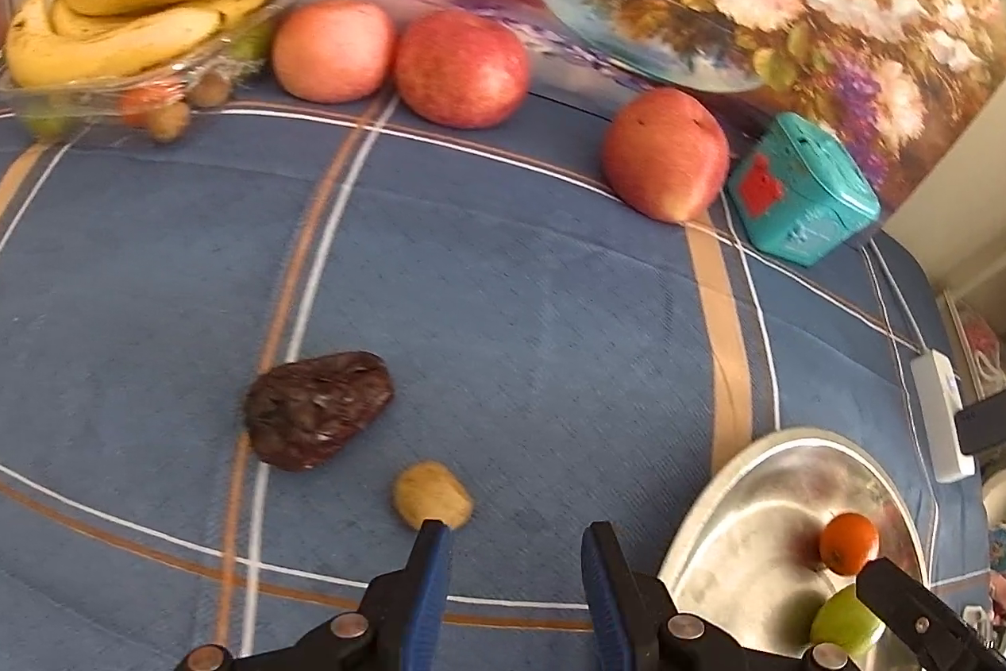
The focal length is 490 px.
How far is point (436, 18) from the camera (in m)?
0.20
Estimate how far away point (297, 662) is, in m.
0.06
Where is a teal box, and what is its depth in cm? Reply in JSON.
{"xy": [800, 196], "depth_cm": 25.1}
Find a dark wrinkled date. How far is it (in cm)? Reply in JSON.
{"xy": [302, 410], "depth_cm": 14.5}
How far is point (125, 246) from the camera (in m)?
0.17
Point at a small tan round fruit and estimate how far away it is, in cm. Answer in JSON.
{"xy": [425, 490], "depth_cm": 15.9}
